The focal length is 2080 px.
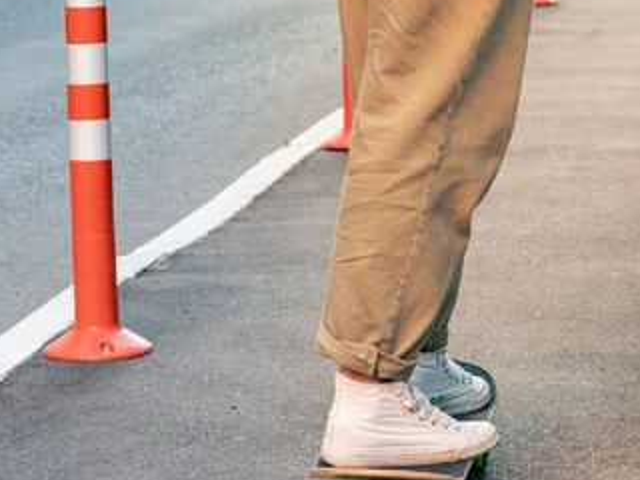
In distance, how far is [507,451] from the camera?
481cm

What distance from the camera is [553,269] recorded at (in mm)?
6792

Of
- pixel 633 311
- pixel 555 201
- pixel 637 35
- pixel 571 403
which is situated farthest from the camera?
pixel 637 35

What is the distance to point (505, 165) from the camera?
8.81 metres

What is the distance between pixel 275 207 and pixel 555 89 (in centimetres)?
371

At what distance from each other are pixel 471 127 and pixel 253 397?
148 cm

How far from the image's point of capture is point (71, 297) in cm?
651

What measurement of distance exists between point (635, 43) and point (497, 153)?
32.1ft

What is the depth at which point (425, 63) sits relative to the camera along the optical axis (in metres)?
4.01

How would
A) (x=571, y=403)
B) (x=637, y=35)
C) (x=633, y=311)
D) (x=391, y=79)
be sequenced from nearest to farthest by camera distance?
(x=391, y=79) < (x=571, y=403) < (x=633, y=311) < (x=637, y=35)

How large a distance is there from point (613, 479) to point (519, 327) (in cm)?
148

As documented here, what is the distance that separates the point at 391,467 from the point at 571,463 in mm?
698

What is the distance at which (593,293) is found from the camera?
21.1 ft

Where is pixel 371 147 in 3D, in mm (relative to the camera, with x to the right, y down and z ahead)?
(99, -181, 4040)

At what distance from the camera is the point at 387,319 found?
13.3 feet

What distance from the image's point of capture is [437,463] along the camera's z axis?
4.20 metres

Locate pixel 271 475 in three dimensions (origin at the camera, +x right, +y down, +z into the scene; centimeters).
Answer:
(-11, 53, 467)

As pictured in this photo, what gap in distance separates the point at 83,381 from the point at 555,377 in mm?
1241

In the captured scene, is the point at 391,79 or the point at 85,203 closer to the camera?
the point at 391,79

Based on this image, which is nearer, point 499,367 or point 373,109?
point 373,109

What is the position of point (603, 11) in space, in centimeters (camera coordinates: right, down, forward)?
(219, -177, 1600)

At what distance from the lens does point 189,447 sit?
16.0ft

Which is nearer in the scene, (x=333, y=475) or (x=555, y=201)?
(x=333, y=475)
